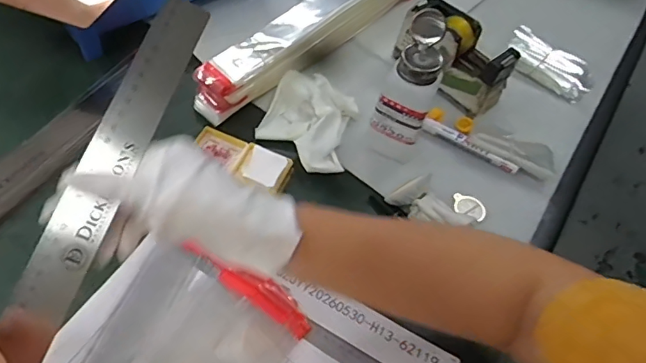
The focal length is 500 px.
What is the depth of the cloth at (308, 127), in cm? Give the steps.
Edges: (256, 127), (344, 170)
Real span ~ 10.8 cm
Apparent span = sqrt((344 - 256)**2 + (170 - 127)**2) = 98 px
Depth = focal length * real span / apparent span = 500 * 10.8 / 98 = 55.1 cm
